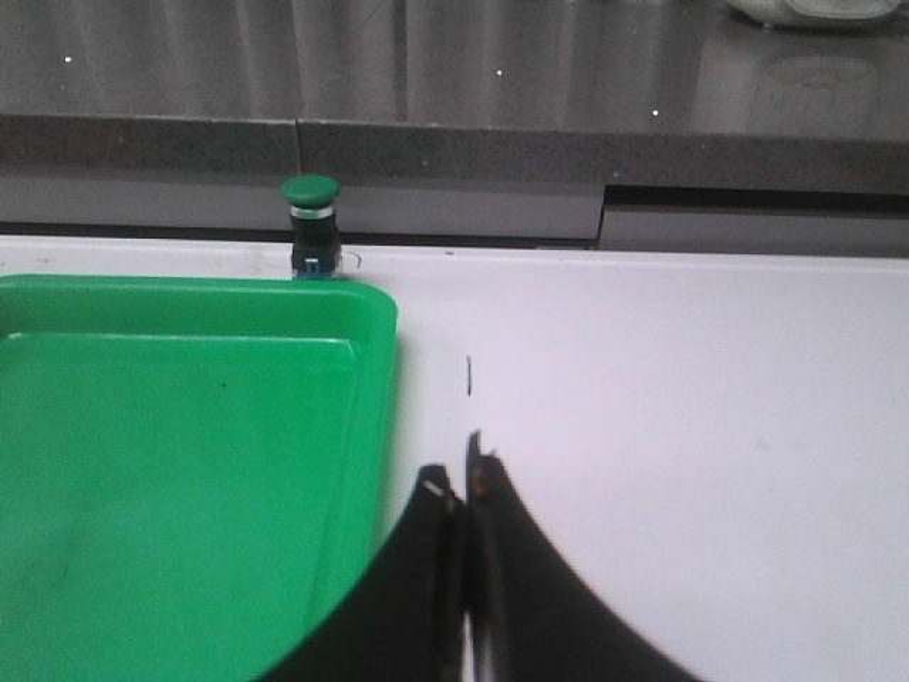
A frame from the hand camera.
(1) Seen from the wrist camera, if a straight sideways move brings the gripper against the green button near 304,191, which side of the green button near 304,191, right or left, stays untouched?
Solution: Left.
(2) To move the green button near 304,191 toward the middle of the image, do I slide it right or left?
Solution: Right.
